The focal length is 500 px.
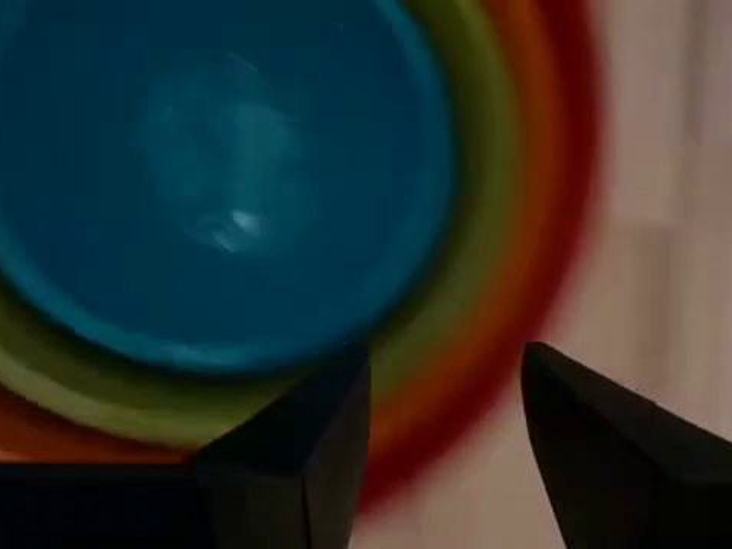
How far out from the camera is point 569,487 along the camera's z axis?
0.263 feet

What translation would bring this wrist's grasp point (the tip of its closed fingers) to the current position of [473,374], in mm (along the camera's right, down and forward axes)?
(18, 13, 51)

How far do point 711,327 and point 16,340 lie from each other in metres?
0.316

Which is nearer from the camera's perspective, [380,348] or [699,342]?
[380,348]

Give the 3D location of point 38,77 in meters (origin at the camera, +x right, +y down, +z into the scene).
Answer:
(-0.107, -0.065, 0.168)

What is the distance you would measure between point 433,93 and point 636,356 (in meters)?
0.186

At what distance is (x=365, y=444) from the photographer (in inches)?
3.82

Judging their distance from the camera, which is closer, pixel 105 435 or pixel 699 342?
pixel 105 435

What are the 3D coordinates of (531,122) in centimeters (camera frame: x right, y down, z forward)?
(5.5, -5.0, 16.2)

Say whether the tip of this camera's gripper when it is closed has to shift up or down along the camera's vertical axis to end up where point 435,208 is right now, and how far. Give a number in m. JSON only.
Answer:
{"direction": "up", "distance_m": 0.042}

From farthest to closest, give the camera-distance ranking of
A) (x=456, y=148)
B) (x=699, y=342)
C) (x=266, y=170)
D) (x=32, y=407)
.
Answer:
(x=699, y=342) → (x=266, y=170) → (x=456, y=148) → (x=32, y=407)

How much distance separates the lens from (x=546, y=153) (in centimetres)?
16.2

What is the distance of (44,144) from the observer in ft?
0.560

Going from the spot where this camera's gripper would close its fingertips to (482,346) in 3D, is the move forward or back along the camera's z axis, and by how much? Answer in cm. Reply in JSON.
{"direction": "forward", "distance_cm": 5.2}

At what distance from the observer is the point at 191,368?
159mm

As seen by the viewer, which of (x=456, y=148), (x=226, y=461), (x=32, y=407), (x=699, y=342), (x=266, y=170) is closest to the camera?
(x=226, y=461)

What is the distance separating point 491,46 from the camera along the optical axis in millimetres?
162

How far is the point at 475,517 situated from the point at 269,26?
0.243 m

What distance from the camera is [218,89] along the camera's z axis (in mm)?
195

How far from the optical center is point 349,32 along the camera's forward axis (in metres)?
0.178

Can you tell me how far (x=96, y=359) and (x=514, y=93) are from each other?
0.156 meters

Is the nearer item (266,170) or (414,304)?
(414,304)

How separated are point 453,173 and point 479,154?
11mm

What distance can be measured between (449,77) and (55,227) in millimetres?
140

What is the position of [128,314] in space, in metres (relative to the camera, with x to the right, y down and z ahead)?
(-0.076, 0.013, 0.164)

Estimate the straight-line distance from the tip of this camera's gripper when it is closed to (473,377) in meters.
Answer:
0.056

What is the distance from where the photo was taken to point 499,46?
16.1 cm
